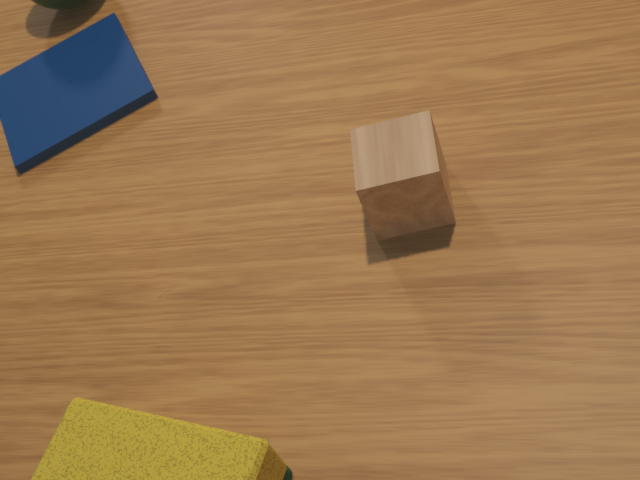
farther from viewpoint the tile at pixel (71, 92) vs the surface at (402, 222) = tile at pixel (71, 92)
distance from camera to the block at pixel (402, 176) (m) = 0.382
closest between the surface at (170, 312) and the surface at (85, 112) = surface at (170, 312)
